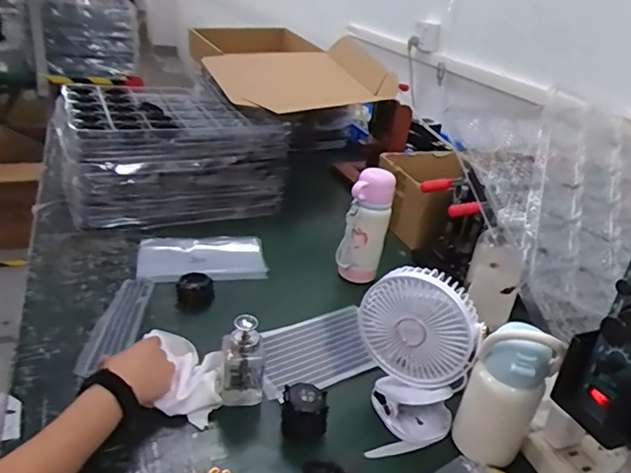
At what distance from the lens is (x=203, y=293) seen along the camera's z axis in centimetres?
84.9

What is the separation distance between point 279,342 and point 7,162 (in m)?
1.807

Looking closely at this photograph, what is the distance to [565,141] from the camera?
0.850 meters

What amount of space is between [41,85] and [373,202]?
6.066 ft

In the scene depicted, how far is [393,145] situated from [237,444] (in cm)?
100.6

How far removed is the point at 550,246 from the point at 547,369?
0.679 ft

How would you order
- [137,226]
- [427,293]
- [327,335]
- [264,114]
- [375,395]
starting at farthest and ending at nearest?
1. [264,114]
2. [137,226]
3. [327,335]
4. [375,395]
5. [427,293]

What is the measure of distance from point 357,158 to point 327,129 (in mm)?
211

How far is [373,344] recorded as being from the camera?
0.709m

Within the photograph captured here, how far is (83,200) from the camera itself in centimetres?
102.5

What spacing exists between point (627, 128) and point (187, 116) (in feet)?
2.846

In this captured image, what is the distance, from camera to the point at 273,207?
1192mm

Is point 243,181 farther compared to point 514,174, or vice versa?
point 243,181

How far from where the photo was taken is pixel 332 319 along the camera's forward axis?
2.809 feet

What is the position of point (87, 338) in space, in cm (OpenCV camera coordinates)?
(-32.6, 14.7, 75.1)

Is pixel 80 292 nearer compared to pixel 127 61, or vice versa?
pixel 80 292

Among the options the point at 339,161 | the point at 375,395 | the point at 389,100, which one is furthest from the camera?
the point at 339,161

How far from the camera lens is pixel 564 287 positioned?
25.99 inches

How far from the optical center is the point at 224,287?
35.69 inches

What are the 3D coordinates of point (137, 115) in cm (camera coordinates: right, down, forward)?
(-38.4, -26.2, 113.5)

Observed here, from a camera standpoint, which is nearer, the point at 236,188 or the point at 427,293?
the point at 427,293

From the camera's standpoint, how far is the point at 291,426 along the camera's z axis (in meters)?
0.655

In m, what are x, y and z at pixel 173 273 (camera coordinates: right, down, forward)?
(-0.252, 0.066, 0.928)
